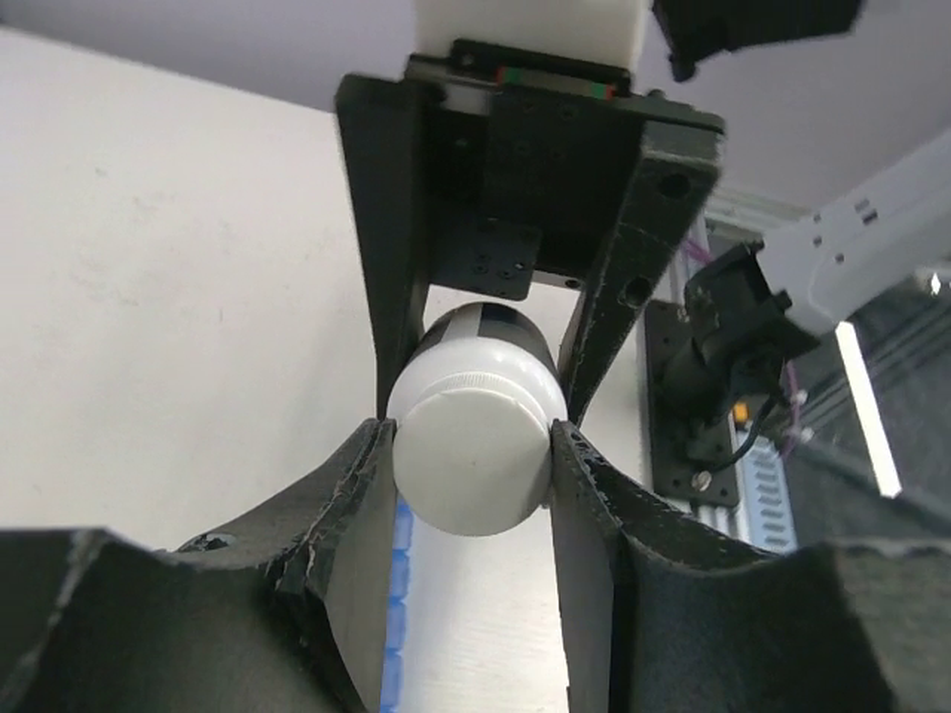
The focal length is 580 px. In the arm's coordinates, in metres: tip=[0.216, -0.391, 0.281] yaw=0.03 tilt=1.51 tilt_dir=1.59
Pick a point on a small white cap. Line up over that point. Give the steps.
Small white cap: at (477, 404)
Going straight down, the gripper lands at: (476, 432)
Offset right in the picture ≈ -0.003 m
Offset up in the picture ≈ -0.001 m
Picture right, in the arm's axes = (cos(yaw), sin(yaw)) = (cos(0.03), sin(0.03)) = (1.000, 0.030)
Picture up, in the arm's axes = (-sin(yaw), cos(yaw)) = (-0.030, 1.000)
Move = offset right · picture right + offset up · picture up = -0.003 · (1.000, 0.030) + (-0.001) · (-0.030, 1.000) = (-0.003, -0.001) m
New position = tip + move = (0.216, -0.391) + (-0.003, -0.001) = (0.213, -0.392) m
Length of the move = √((-0.003)² + (-0.001)²) = 0.003 m
Lined up already (within 0.02 m)? 0.003 < 0.02, so yes
